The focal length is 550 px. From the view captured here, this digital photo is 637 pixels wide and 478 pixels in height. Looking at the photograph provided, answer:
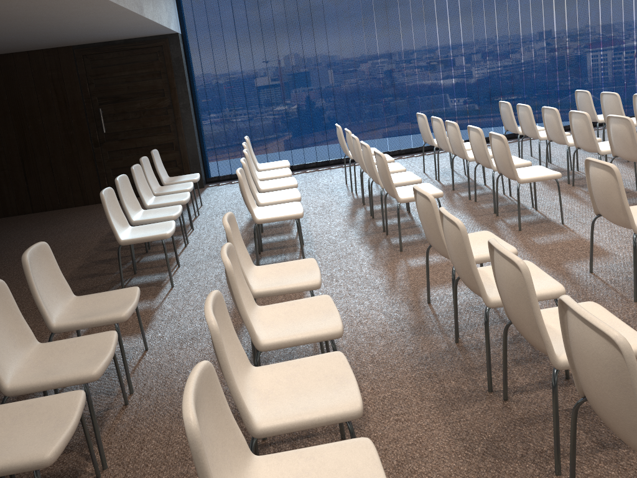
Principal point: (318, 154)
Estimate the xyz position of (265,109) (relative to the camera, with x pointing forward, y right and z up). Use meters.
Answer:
(8.91, -0.86, 0.73)

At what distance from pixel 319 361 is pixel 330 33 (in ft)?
23.1

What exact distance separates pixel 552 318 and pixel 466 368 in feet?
2.29

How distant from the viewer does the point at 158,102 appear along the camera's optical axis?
850cm

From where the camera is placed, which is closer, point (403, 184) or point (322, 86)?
point (403, 184)

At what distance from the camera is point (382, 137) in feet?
30.2

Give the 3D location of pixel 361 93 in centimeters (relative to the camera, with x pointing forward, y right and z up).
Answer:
(903, 72, 102)

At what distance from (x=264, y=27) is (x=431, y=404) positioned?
6.95 meters

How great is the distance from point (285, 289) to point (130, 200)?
2890mm

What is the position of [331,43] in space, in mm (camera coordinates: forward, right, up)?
(8854, 207, 1810)

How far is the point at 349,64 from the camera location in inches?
352

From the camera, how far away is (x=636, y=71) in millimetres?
9686

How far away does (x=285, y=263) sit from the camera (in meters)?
3.63

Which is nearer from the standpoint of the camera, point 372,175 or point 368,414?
point 368,414

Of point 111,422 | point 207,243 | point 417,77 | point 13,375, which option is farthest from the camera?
point 417,77

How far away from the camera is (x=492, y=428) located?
252cm

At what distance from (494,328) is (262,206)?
2489 mm

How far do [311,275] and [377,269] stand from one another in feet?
4.26

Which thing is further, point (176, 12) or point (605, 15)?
point (605, 15)

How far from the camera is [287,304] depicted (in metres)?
3.01

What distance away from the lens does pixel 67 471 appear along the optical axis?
2.60 m

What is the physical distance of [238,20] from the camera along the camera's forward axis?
8.64 metres

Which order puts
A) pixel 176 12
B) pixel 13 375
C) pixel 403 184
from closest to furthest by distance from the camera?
1. pixel 13 375
2. pixel 403 184
3. pixel 176 12
